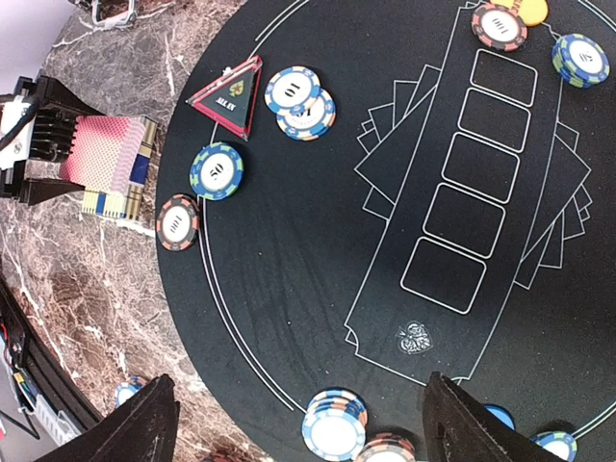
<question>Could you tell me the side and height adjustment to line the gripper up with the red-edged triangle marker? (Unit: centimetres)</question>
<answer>5.6 centimeters to the left; 7.6 centimeters up.</answer>
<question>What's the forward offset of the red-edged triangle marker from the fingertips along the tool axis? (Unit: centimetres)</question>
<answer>19.2 centimeters.</answer>
